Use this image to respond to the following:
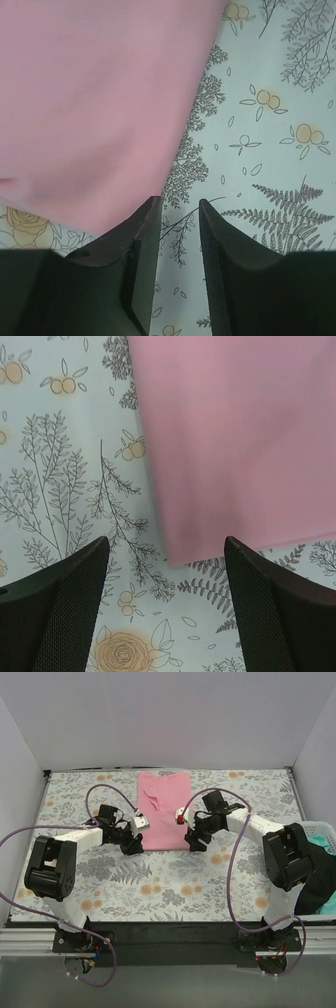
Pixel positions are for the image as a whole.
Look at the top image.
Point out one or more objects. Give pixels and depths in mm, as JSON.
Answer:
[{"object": "pink shirt", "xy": [81, 97], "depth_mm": 172}]

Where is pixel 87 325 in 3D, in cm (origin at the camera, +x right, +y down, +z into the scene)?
(-1.4, 2.7, 4.8)

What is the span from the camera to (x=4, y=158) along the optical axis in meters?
0.169

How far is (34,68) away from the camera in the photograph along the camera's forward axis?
17.1cm

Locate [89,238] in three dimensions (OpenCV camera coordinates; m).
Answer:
(-0.048, 0.043, 0.171)

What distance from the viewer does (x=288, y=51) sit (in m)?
0.180

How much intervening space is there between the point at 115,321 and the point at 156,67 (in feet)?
0.492

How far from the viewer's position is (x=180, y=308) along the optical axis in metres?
0.173

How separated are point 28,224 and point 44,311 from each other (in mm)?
153

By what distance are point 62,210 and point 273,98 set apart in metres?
0.153

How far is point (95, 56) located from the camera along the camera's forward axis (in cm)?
17.3

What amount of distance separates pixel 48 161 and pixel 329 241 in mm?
191

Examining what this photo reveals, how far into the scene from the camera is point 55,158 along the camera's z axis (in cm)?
17.1

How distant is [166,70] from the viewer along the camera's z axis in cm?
17.6

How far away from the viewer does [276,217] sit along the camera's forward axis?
0.177 m
